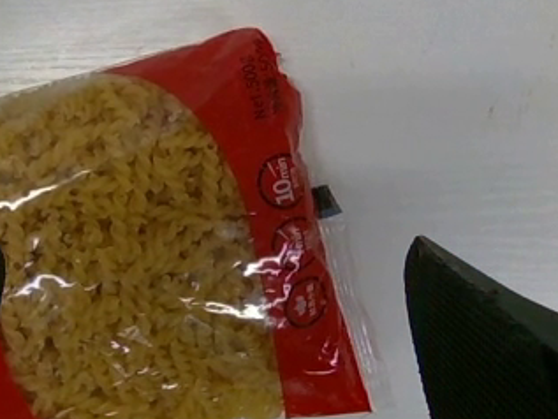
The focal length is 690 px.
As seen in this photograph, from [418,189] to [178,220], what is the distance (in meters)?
0.116

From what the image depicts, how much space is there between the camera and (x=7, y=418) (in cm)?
26.3

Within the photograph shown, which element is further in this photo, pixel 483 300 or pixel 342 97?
pixel 342 97

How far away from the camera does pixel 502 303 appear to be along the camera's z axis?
0.107 meters

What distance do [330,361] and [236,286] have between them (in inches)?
2.17

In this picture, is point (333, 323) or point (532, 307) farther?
point (333, 323)

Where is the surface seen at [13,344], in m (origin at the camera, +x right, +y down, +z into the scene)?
(-0.100, 0.051, 0.257)

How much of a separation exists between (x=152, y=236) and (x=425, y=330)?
15.2 centimetres

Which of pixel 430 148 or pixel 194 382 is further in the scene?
pixel 430 148

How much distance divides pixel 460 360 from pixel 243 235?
16.6 cm

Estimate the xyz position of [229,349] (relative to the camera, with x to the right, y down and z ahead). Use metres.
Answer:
(-0.021, 0.058, 0.289)

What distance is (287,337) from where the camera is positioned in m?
0.289

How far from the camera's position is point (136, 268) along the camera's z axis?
0.263 metres

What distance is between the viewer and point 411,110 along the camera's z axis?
1.027 feet

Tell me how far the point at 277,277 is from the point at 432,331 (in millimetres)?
155

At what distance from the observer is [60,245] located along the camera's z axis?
0.837 feet

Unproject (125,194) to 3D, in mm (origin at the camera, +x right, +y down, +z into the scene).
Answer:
(-58, -6, 257)

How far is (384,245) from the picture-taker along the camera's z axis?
320 mm

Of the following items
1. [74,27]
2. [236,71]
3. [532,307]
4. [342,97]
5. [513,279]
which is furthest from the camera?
[513,279]

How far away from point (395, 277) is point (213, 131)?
4.52 inches

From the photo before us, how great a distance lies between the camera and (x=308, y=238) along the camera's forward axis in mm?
283

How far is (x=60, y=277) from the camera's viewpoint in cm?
25.7

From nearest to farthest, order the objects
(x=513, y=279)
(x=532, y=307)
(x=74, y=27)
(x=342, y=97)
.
(x=532, y=307) < (x=74, y=27) < (x=342, y=97) < (x=513, y=279)
